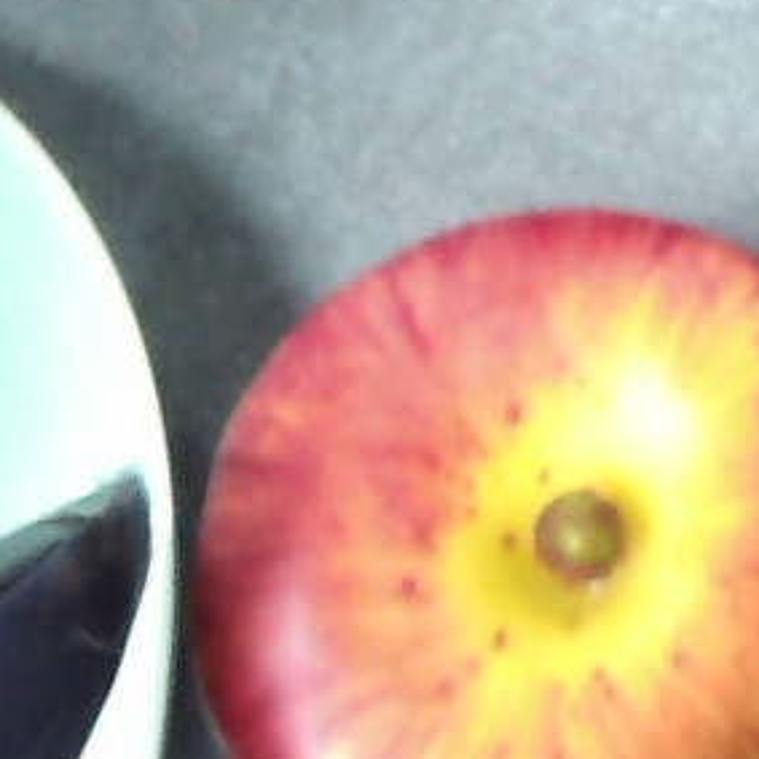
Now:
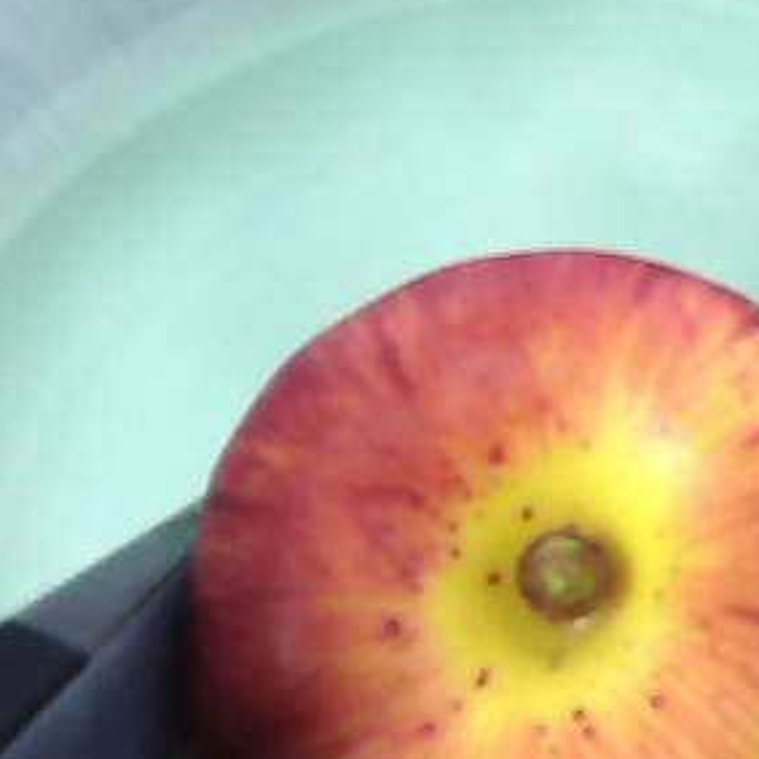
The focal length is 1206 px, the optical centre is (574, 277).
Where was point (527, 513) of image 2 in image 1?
moved
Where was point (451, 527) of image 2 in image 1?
moved
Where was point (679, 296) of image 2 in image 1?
moved
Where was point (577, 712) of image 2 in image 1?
moved
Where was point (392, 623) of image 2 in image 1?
moved
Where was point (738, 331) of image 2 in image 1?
moved
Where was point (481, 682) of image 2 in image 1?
moved
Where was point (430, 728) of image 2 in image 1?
moved
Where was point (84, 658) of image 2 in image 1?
on the gripper
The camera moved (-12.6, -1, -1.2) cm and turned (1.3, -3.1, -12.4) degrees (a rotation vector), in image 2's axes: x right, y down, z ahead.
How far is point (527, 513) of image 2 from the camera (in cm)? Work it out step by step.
In image 1: it moved, so can't triangulate
Estimated depth: about 9.9 cm
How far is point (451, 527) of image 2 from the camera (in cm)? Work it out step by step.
In image 1: it moved, so can't triangulate
Estimated depth: about 9.8 cm
